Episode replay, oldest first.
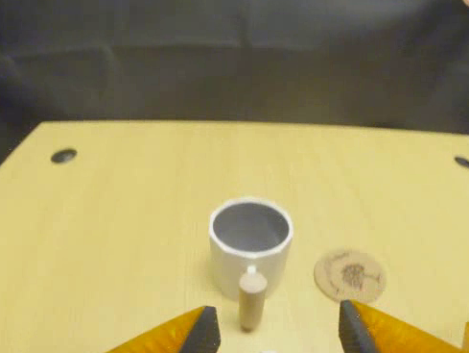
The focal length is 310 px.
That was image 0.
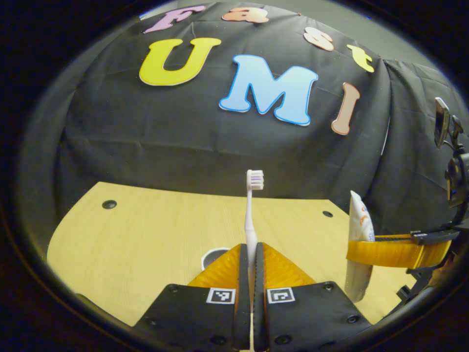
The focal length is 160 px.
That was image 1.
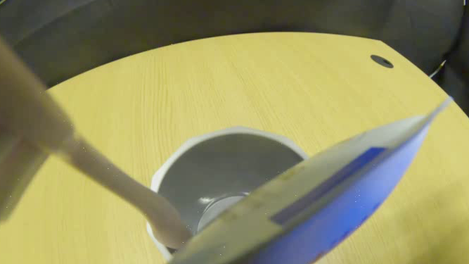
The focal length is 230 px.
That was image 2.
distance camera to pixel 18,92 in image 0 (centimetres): 58.9
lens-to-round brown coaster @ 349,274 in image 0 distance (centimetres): 38.1
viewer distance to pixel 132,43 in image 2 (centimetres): 41.4
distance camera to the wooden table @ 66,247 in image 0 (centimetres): 40.8
